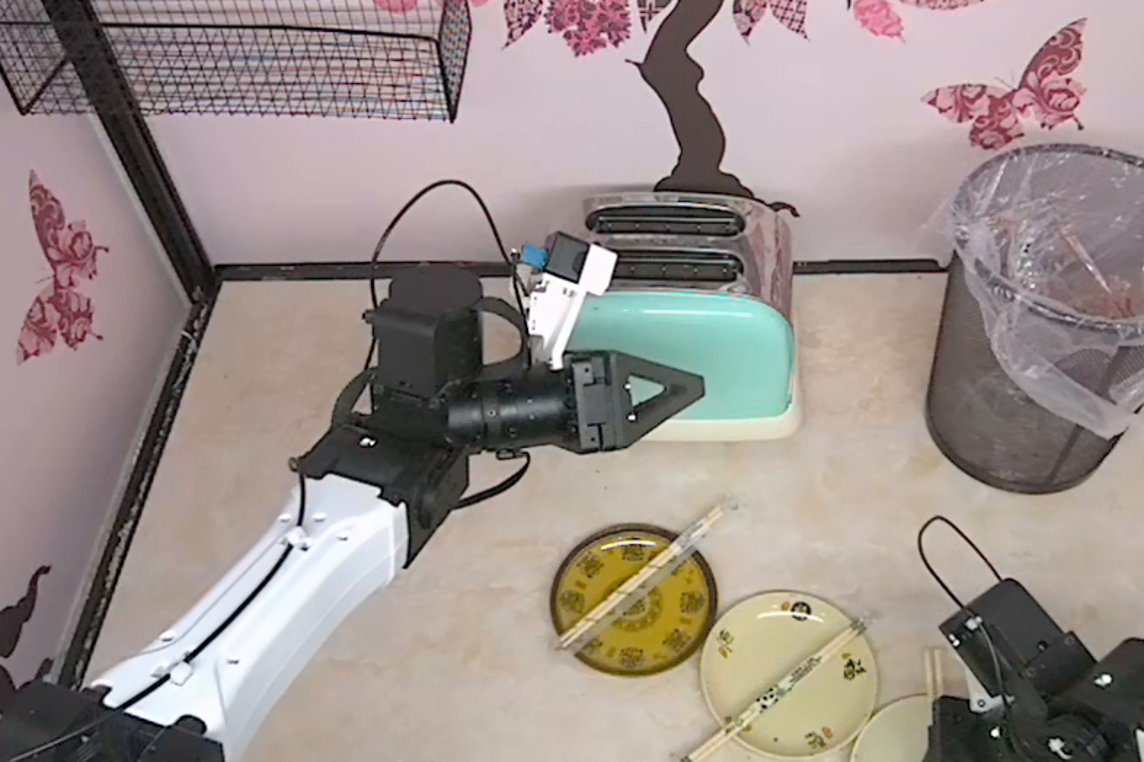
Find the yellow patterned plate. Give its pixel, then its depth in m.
(664, 630), 0.950 m
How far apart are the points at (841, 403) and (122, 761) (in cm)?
80.3
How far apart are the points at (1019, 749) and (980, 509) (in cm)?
35.4
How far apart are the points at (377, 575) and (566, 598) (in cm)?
39.4
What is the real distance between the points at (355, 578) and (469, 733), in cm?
39.7
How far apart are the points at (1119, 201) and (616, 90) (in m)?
0.505
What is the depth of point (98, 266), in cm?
106.8
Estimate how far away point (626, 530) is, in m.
1.005
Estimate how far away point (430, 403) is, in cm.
63.5
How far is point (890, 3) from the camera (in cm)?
104.2
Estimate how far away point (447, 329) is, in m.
0.630
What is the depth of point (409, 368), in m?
0.627
